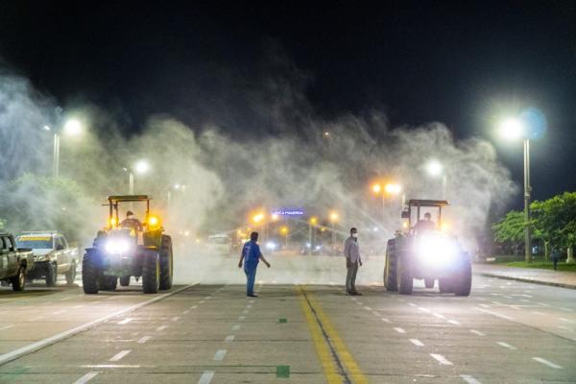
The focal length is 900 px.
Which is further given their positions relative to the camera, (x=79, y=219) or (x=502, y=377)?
(x=79, y=219)

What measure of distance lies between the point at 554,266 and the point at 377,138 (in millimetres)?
15707

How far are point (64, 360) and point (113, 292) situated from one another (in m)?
17.1

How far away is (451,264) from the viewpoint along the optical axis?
2919 cm

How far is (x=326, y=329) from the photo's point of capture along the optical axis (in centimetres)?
1739

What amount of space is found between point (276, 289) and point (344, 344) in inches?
649

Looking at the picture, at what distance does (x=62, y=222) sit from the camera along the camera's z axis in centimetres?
5438

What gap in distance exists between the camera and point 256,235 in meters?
27.5

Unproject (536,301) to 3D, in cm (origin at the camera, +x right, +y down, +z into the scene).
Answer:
(755, 334, 2744)

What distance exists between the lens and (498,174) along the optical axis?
197 feet

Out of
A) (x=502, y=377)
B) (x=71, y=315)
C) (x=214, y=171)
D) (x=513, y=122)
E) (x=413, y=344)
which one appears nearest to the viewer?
(x=502, y=377)

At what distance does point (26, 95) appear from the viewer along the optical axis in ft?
182

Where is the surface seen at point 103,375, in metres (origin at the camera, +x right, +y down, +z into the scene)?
(-2.38, 2.37, 11.62)

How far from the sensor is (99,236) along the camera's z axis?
2989cm

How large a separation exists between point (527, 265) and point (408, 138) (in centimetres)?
1200

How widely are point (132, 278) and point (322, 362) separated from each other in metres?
27.9

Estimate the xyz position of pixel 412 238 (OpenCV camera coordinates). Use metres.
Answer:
(4.12, 1.54, 29.94)

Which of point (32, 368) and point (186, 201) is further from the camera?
point (186, 201)

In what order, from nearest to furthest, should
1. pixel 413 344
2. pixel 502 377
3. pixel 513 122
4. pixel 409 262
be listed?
pixel 502 377, pixel 413 344, pixel 409 262, pixel 513 122

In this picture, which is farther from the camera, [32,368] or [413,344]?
[413,344]

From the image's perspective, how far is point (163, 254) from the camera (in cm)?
3056

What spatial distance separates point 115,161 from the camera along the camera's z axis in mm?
67312

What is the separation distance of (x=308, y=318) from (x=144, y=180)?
60.5 metres
